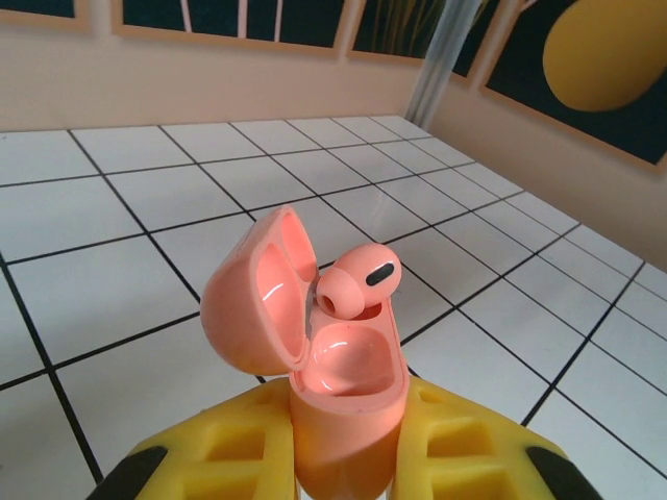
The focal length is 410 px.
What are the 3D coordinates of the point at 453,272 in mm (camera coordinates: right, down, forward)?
(128, 21, 431)

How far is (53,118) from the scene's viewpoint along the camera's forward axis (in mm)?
429

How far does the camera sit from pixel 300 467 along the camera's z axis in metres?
0.073

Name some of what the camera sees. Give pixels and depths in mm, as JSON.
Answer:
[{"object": "coral-pink charging case", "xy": [344, 379], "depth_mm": 77}]

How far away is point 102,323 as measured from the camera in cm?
26.7

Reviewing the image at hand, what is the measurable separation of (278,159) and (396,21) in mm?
356

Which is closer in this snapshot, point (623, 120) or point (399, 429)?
point (399, 429)

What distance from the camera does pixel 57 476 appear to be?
194 mm

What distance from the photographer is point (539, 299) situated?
0.434 metres

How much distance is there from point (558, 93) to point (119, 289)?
72.0 cm

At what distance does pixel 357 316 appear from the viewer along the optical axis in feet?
0.320

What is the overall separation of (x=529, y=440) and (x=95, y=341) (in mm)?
263

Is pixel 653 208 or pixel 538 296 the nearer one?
pixel 538 296

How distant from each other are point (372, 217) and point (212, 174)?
0.186 metres

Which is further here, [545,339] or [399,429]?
[545,339]

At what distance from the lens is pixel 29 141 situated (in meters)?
0.407

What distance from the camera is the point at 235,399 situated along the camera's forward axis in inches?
3.06

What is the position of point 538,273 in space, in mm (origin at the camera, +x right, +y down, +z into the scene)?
(241, 25, 479)
